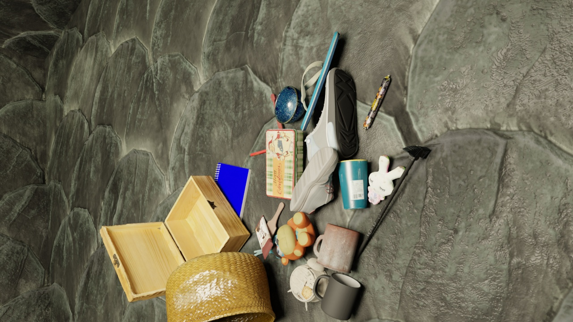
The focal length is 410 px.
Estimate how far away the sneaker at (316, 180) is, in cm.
108.9
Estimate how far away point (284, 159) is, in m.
1.186
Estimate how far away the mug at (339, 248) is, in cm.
104.3
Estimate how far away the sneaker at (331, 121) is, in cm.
113.3
